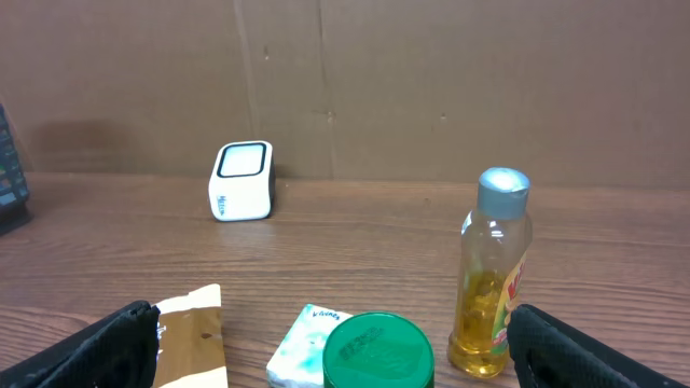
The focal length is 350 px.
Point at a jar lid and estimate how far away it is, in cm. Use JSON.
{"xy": [377, 350], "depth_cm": 20.8}
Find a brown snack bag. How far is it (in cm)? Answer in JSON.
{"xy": [190, 366], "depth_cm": 22.5}
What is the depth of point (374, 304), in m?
0.36
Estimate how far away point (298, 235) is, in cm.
48.6
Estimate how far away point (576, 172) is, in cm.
55.8
